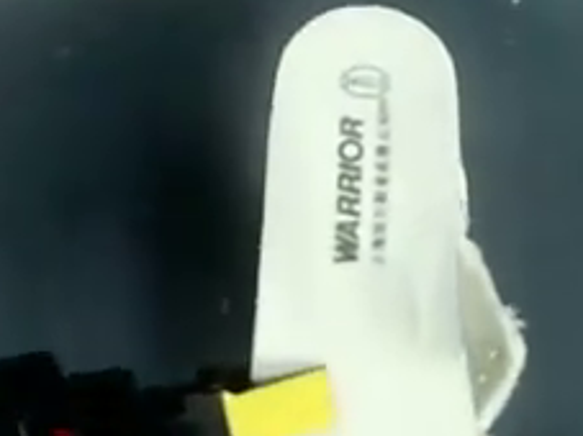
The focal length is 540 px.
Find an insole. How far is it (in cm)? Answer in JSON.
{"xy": [365, 273], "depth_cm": 18.8}
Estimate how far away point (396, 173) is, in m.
0.18
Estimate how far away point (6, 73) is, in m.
0.33
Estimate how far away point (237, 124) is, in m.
0.33
